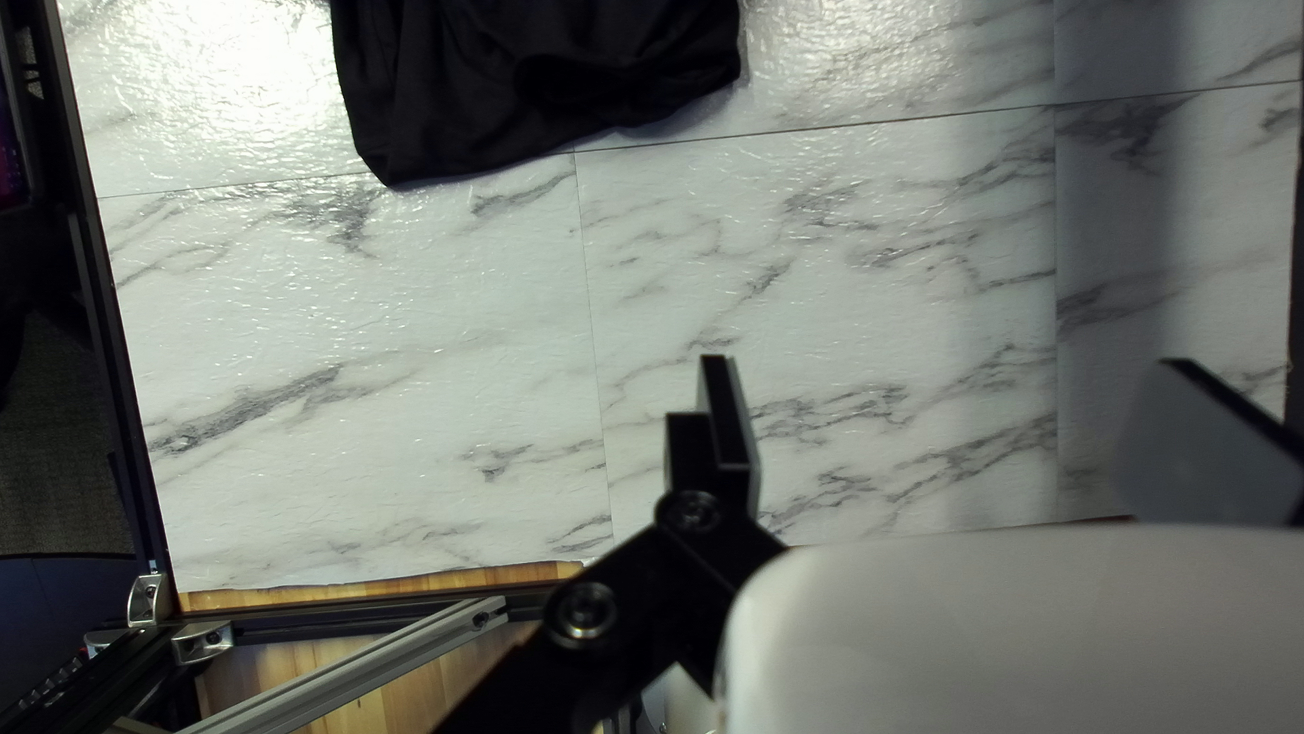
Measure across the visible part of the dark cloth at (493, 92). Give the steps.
Actual span ≈ 22.6 cm
Edges: (343, 92), (708, 92)
Apparent span = 708 - 343 = 365 px
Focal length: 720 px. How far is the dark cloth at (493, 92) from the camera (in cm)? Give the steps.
Depth = focal length * actual span / apparent span = 720 * 22.6 / 365 = 44.6 cm
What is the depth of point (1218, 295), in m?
0.471
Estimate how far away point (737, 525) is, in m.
0.102
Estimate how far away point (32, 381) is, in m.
1.357
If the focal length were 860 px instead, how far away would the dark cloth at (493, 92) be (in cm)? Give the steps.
Depth = focal length * actual span / apparent span = 860 * 22.6 / 365 = 53.2 cm
